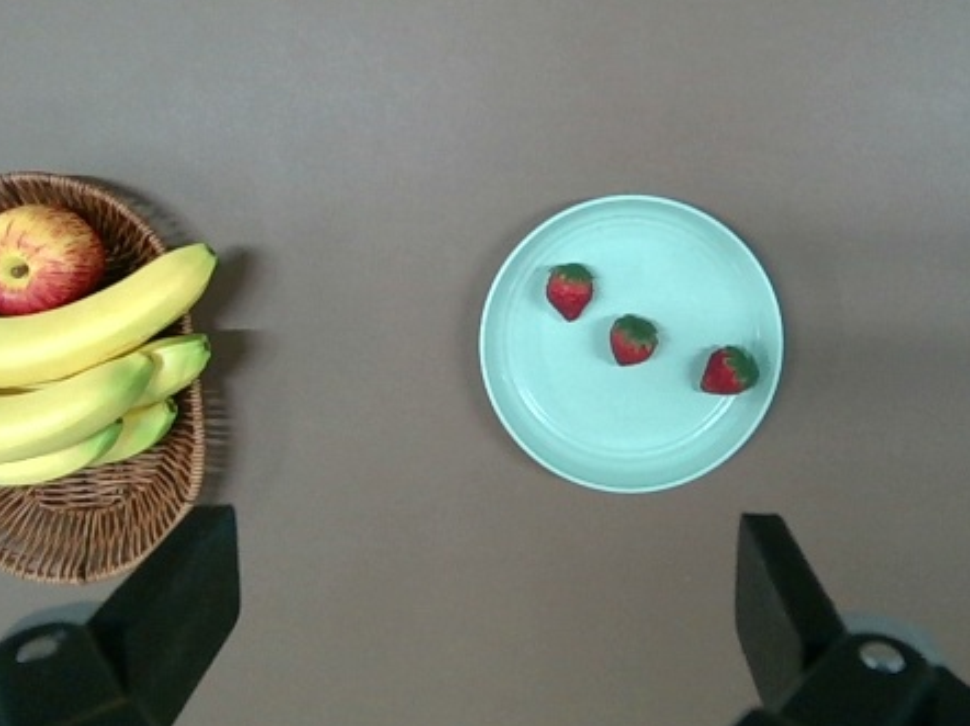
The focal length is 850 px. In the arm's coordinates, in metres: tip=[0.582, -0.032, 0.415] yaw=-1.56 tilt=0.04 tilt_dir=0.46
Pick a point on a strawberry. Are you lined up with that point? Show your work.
Strawberry: pixel (571, 284)
Where the gripper would land: (539, 300)
Gap right in the image ≈ 0.021 m
Gap up in the image ≈ 0.014 m
Image right, in the arm's axes = (cos(yaw), sin(yaw)) = (cos(-1.56), sin(-1.56)) = (0.011, -1.000)
Image up, in the arm's axes = (-sin(yaw), cos(yaw)) = (1.000, 0.011)
Move = gap right × image right + gap up × image up = 0.021 × (0.011, -1.000) + 0.014 × (1.000, 0.011) = (0.014, -0.021) m
Goal = tip + move = (0.582, -0.032) + (0.014, -0.021) = (0.596, -0.053) m
Distance to move = √(0.014² + (-0.021)²) = 0.025 m
Lined up (within 0.02 m)? 0.025 ≥ 0.02, so no
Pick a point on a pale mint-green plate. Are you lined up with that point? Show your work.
Pale mint-green plate: pixel (619, 428)
Where the gripper would land: (539, 300)
Gap right in the image ≈ 0.053 m
Gap up in the image ≈ -0.090 m
Image right, in the arm's axes = (cos(yaw), sin(yaw)) = (cos(-1.56), sin(-1.56)) = (0.011, -1.000)
Image up, in the arm's axes = (-sin(yaw), cos(yaw)) = (1.000, 0.011)
Move = gap right × image right + gap up × image up = 0.053 × (0.011, -1.000) + (-0.090) × (1.000, 0.011) = (-0.089, -0.054) m
Goal = tip + move = (0.582, -0.032) + (-0.089, -0.054) = (0.493, -0.086) m
Distance to move = √((-0.089)² + (-0.054)²) = 0.104 m
Lined up (within 0.02 m)? 0.104 ≥ 0.02, so no
